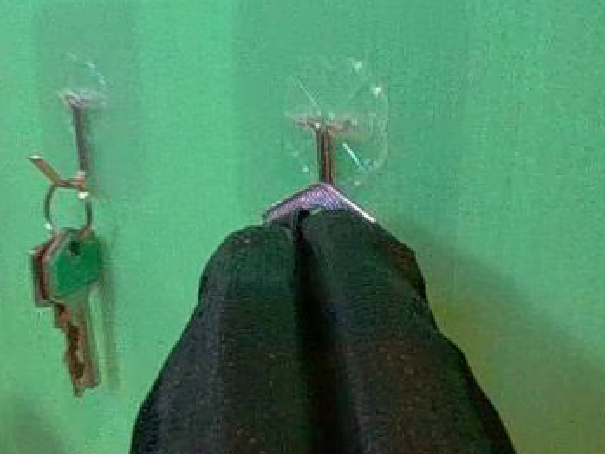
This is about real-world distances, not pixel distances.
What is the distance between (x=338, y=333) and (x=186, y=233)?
0.097 meters

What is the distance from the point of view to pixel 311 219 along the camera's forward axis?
104 mm

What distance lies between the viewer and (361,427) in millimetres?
63

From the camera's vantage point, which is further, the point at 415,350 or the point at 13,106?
the point at 13,106

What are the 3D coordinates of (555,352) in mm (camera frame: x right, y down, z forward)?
(37, 18, 109)

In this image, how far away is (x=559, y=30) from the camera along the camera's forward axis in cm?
9.7

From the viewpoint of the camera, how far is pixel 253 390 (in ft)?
0.211

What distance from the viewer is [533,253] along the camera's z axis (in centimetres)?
10.8

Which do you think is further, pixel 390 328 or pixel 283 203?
pixel 283 203

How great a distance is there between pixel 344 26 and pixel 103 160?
0.087 metres

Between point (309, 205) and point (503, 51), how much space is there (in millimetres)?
46

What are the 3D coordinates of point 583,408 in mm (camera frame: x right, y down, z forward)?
(41, 26, 108)

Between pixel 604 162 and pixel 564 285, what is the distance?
19 mm

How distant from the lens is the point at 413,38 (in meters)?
0.112

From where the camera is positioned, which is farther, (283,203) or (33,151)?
(33,151)

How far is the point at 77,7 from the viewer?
174mm

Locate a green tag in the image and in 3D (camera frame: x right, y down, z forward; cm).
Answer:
(68, 265), at (-6.2, 1.0, 18.0)

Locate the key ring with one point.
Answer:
(318, 203)

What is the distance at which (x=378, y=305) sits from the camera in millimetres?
77
